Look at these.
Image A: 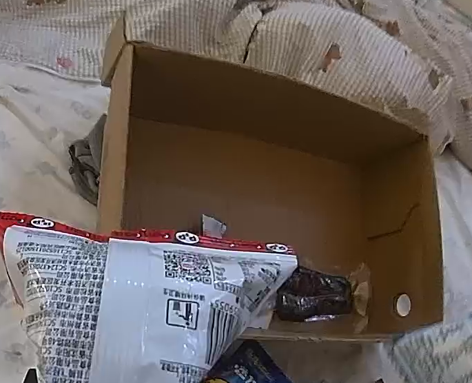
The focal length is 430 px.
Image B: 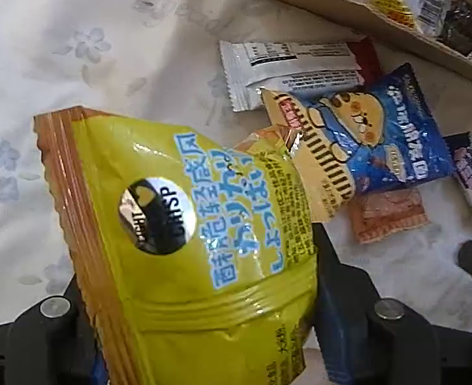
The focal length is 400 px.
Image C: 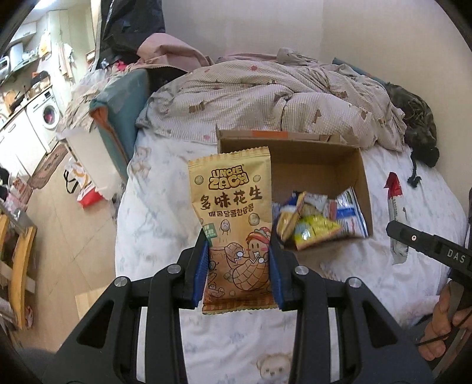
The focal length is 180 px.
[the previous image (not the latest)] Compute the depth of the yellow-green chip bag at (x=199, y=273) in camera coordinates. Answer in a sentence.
The distance between the camera and the yellow-green chip bag at (x=199, y=273) comes out to 0.074 metres.
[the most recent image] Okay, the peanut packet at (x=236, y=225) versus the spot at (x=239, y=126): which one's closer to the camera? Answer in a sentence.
Between the peanut packet at (x=236, y=225) and the spot at (x=239, y=126), the one closer to the camera is the peanut packet at (x=236, y=225).
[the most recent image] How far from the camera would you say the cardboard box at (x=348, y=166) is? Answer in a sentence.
Along the camera's viewing axis, the cardboard box at (x=348, y=166) is 0.343 metres out.
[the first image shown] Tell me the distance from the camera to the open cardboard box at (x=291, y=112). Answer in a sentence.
The open cardboard box at (x=291, y=112) lies at roughly 0.357 metres from the camera.
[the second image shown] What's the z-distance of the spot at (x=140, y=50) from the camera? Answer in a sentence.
The spot at (x=140, y=50) has a depth from the camera of 0.204 metres.
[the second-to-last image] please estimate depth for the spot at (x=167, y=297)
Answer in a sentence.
The spot at (x=167, y=297) appears at a camera distance of 0.072 metres.
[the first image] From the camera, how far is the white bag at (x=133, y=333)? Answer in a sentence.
The range from the camera to the white bag at (x=133, y=333) is 0.093 metres.
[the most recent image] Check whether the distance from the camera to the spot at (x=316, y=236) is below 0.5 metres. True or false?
true
